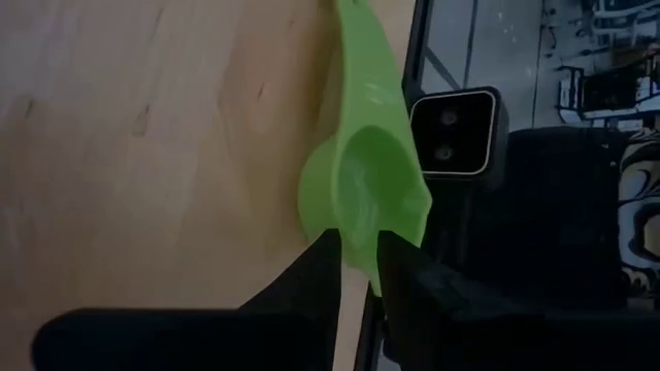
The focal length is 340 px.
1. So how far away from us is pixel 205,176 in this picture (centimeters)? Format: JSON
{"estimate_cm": 11.1}
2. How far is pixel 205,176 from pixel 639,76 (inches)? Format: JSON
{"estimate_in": 149.6}
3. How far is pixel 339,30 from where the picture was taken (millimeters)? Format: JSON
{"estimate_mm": 135}
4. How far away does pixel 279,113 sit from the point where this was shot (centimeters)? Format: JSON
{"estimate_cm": 13.2}
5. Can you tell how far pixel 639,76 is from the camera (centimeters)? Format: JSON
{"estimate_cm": 273.6}
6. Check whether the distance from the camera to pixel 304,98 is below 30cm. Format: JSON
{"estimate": true}
